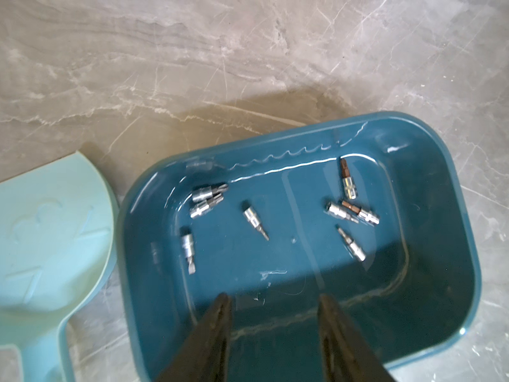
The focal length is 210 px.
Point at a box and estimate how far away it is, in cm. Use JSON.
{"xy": [427, 297], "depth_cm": 18.3}
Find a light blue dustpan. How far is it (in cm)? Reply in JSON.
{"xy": [31, 244], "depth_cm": 19.4}
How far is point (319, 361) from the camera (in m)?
0.158
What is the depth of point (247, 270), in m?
0.206
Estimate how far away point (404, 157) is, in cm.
19.4
